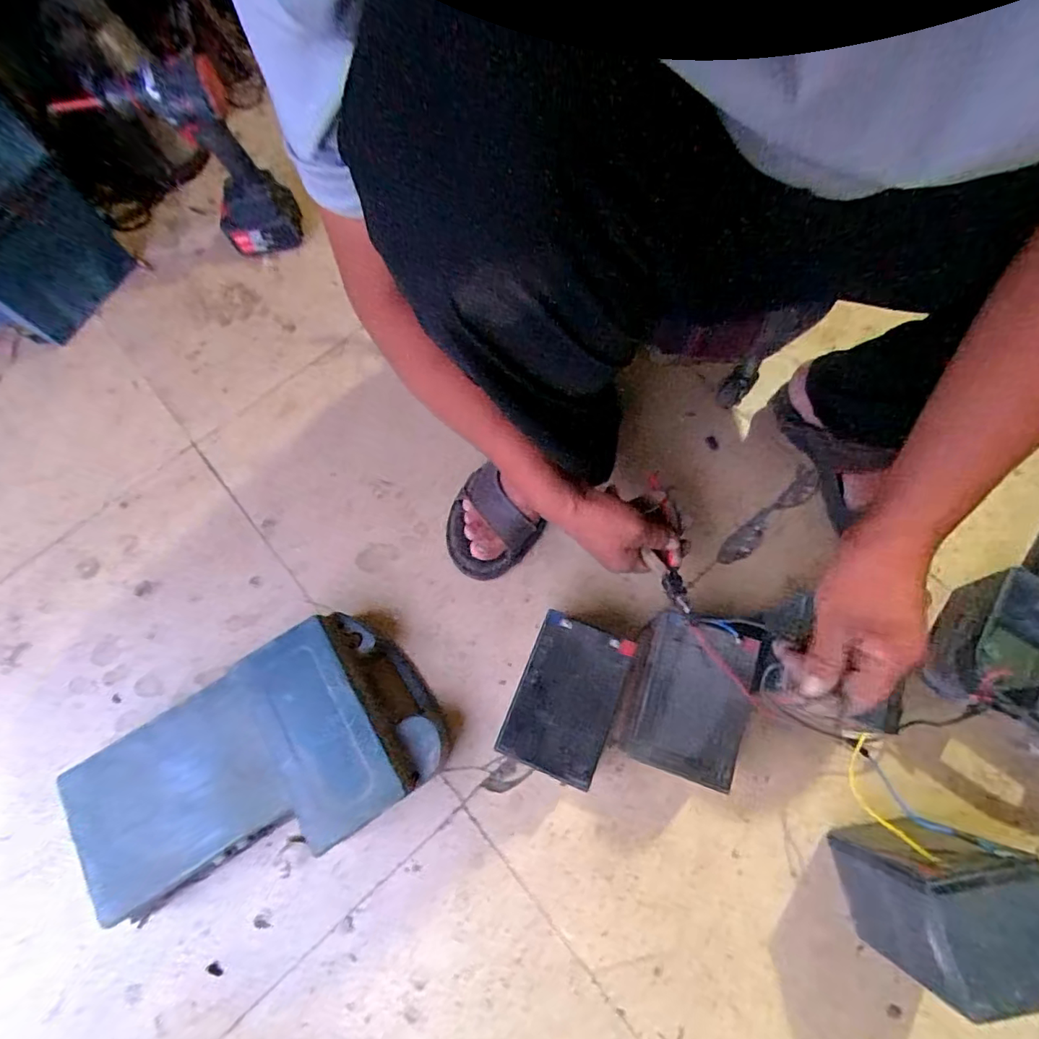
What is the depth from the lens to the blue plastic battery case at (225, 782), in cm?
56.1
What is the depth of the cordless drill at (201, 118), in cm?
79.2
